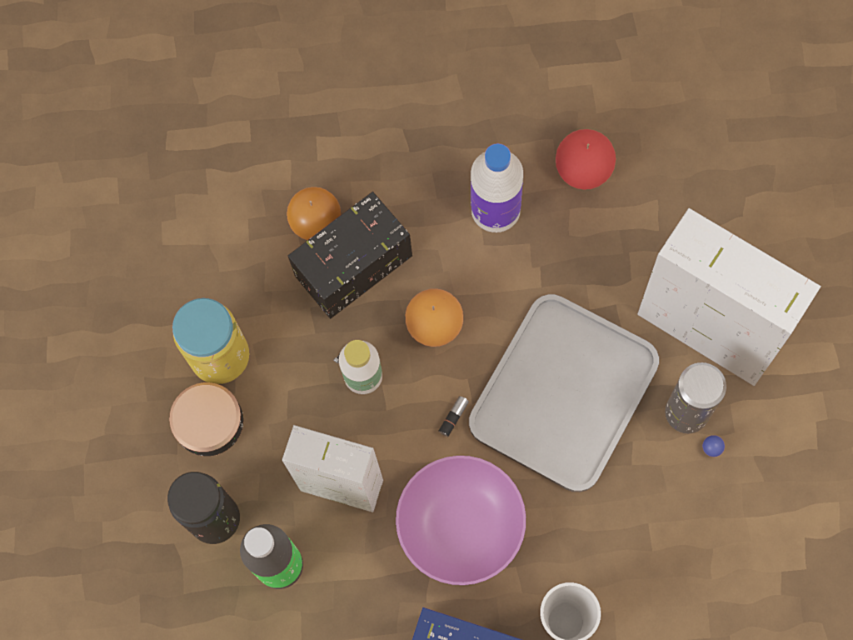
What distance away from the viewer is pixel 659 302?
1.737m

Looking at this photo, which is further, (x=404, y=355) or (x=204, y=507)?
(x=404, y=355)

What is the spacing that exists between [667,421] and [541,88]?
0.467 m

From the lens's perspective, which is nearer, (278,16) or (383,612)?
(383,612)

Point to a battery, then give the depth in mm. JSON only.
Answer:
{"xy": [453, 416], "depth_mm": 1773}

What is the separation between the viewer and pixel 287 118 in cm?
191.3

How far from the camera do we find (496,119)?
1.903m

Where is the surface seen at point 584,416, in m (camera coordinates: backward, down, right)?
(-1.779, 0.116, 0.191)

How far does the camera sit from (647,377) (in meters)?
1.782

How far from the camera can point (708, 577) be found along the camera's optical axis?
1.720m

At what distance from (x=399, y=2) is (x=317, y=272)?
0.424m

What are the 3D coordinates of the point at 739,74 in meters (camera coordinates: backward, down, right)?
(-1.911, -0.318, 0.405)

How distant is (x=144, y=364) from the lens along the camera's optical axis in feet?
5.969

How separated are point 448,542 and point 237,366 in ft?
1.079

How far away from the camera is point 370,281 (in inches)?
71.48

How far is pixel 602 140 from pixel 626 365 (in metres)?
0.279

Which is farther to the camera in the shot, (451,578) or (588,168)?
(588,168)

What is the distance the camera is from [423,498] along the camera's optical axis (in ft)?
5.725
